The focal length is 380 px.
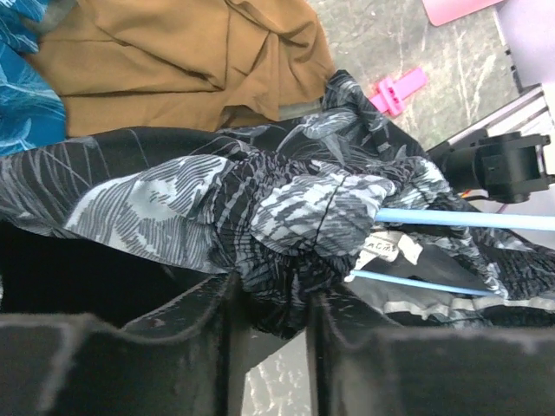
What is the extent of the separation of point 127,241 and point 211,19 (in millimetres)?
350

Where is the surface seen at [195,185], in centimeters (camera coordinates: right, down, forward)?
(-2.6, -0.7, 12.0)

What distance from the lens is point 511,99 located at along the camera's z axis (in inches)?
25.20

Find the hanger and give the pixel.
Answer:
(492, 219)

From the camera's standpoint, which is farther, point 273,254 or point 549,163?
point 549,163

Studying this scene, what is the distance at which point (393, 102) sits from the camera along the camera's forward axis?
51.4 cm

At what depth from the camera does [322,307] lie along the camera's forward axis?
87 mm

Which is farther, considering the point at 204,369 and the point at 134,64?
the point at 134,64

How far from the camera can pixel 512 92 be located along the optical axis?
25.28 inches

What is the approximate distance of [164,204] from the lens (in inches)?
4.84

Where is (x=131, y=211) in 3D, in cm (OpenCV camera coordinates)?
(-4.8, 0.1, 12.5)

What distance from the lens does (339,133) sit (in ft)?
1.515

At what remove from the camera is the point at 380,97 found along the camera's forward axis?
1.673ft

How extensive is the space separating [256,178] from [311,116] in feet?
1.194

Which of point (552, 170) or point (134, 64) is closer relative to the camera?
point (134, 64)

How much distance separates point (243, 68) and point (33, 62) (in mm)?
200

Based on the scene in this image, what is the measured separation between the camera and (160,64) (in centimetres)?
38.9

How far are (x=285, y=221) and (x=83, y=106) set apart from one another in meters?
0.343
